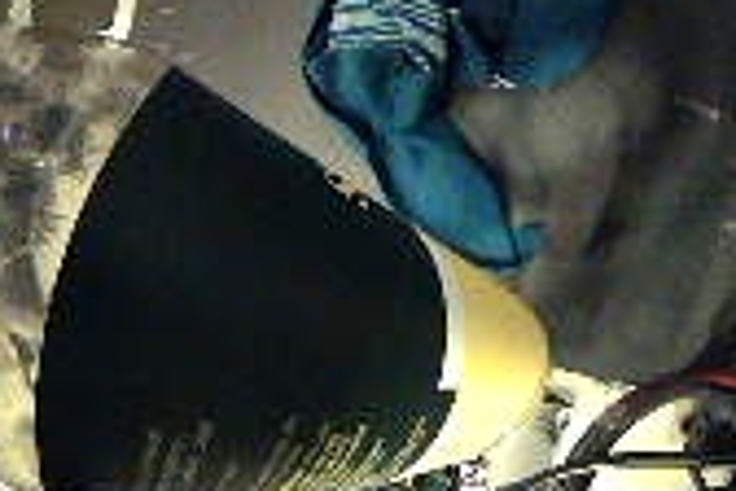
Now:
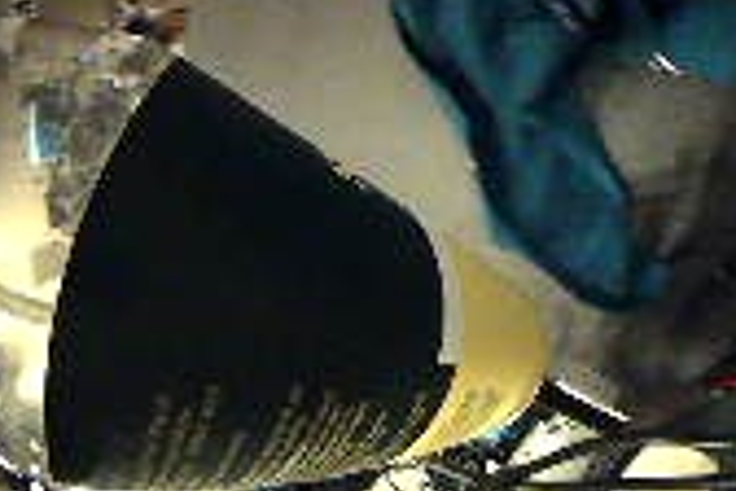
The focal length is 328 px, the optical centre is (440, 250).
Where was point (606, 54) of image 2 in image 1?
[462, 82]
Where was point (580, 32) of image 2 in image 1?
[436, 73]
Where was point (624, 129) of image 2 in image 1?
[482, 134]
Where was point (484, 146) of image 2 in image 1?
[381, 166]
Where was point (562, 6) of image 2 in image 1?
[422, 57]
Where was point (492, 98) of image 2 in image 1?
[383, 129]
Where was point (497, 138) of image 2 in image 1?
[390, 158]
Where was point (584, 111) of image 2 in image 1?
[453, 126]
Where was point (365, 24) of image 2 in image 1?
[282, 85]
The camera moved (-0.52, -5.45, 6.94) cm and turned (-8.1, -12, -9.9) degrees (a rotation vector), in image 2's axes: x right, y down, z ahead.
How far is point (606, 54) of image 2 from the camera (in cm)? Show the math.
In image 1: (462, 82)
Lens distortion: too large to triangulate
Depth by eye ~ 19.9 cm
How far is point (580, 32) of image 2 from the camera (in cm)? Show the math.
In image 1: (436, 73)
Lens distortion: too large to triangulate
Depth by eye ~ 16.6 cm
